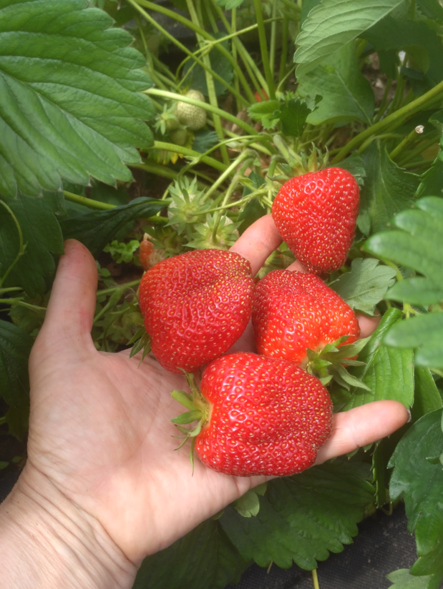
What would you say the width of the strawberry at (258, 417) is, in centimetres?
4.4 cm.

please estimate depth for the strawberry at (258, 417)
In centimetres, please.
23.3 cm.

